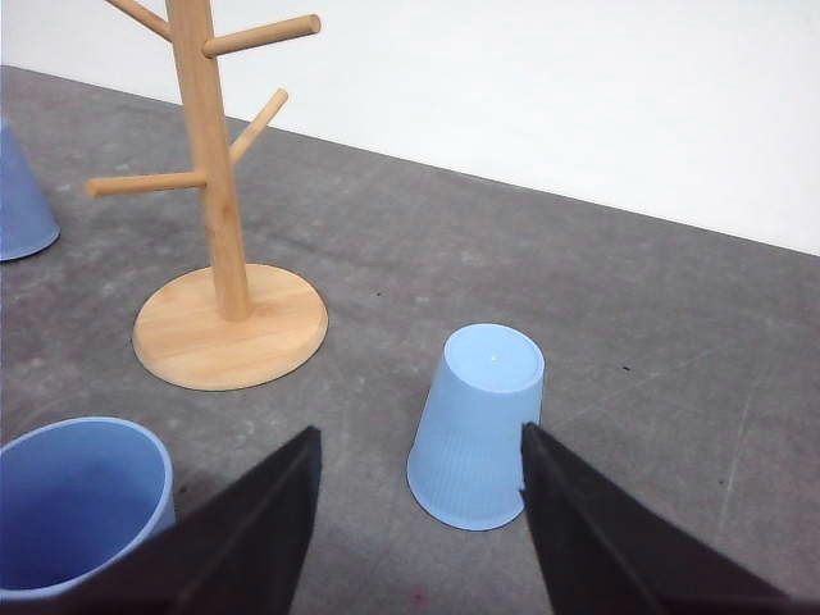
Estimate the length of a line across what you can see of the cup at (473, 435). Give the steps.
True size: about 12.7 cm
Endpoints: (456, 527), (495, 325)
Size in the image = sqrt((495 - 456)^2 + (527 - 325)^2) = 206 px
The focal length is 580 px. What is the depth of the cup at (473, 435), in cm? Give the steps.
Depth = focal length * true size / size in the image = 580 * 12.7 / 206 = 35.8 cm
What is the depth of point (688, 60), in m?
0.604
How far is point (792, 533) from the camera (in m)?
0.373
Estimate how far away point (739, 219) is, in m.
0.673
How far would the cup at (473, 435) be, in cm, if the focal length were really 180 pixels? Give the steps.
Depth = focal length * true size / size in the image = 180 * 12.7 / 206 = 11.1 cm
